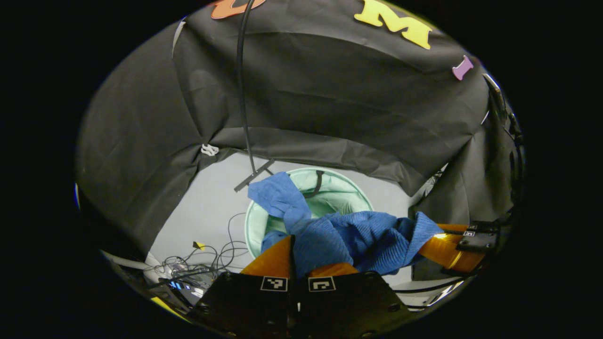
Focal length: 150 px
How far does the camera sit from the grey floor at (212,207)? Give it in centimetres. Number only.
72.9
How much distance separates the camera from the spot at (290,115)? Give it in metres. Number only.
0.635
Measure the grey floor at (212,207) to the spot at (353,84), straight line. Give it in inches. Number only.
38.3
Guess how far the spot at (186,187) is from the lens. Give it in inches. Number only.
29.1
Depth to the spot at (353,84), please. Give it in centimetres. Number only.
46.8
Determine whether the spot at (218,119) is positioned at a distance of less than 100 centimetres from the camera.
Yes
